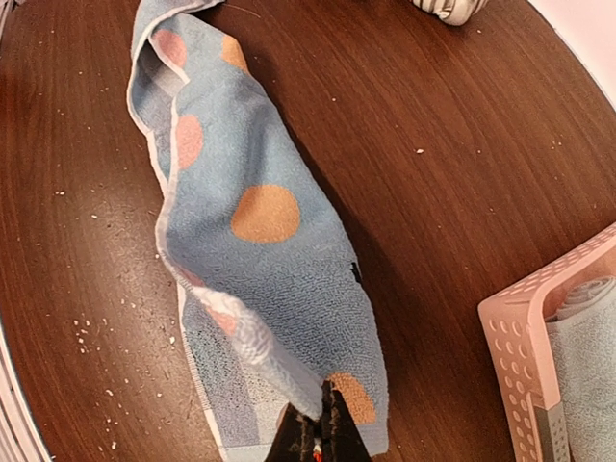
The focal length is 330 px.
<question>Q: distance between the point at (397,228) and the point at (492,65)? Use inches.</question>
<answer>About 7.9 inches</answer>
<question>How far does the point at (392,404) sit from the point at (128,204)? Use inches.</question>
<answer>About 9.7 inches</answer>
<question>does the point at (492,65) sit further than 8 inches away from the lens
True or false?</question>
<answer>True</answer>
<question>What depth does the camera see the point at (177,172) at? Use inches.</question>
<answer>About 7.8 inches</answer>
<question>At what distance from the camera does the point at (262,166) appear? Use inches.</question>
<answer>About 8.2 inches</answer>
